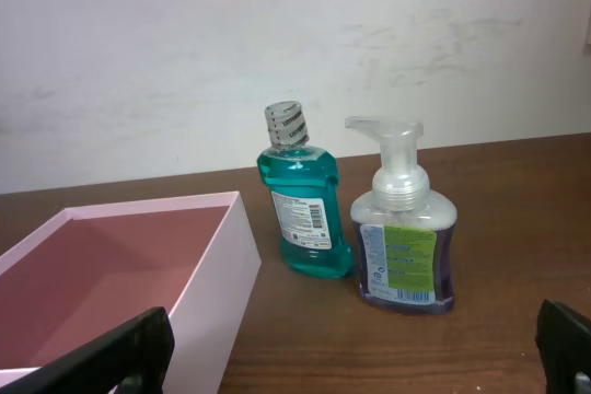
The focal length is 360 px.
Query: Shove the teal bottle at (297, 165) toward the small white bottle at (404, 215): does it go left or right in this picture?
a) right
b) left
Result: a
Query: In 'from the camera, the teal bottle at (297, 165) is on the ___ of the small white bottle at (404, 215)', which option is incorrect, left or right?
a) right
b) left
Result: a
